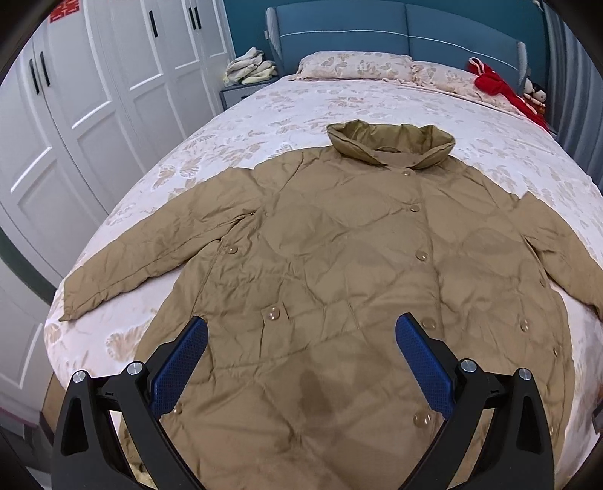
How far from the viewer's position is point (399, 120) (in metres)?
0.553

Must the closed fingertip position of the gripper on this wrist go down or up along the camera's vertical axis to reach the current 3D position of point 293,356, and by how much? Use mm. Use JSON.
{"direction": "down", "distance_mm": 54}

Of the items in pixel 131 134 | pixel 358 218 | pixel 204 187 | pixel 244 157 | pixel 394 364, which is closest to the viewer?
pixel 394 364

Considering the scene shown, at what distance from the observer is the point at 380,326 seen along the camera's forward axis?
18.7 cm

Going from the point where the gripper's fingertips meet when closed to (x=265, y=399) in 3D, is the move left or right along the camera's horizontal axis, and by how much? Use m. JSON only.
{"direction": "left", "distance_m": 0.030}

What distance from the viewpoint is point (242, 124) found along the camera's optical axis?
641mm

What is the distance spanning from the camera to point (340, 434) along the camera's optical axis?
131mm

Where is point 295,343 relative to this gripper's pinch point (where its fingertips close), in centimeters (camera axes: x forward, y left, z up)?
(6.7, 0.6, -4.6)

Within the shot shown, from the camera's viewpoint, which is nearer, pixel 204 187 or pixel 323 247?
pixel 323 247

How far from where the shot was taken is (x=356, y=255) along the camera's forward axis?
9.64 inches

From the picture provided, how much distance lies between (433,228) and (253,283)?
0.751 feet

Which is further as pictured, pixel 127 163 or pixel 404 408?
pixel 127 163

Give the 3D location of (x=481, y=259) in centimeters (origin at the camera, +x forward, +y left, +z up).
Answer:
(21.7, -21.0, -0.8)

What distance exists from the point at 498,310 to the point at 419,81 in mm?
1268

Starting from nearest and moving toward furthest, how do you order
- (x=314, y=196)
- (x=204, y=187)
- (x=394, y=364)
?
(x=394, y=364) < (x=314, y=196) < (x=204, y=187)

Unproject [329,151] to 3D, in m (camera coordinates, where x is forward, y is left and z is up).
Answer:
(0.412, -0.049, 0.192)

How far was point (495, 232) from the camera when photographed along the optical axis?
242 millimetres

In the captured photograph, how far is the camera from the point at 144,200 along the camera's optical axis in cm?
43.1

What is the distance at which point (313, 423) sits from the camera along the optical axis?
5.54 inches

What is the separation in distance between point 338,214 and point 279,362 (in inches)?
7.50

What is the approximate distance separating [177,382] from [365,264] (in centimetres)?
20.3

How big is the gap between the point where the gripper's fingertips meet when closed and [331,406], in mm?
85

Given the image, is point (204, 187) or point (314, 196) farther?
point (204, 187)

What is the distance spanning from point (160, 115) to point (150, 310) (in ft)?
4.389

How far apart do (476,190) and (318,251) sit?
29.6 cm

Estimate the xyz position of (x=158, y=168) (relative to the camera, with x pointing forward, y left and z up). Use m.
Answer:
(0.521, 0.397, 0.232)

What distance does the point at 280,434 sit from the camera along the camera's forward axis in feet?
0.450
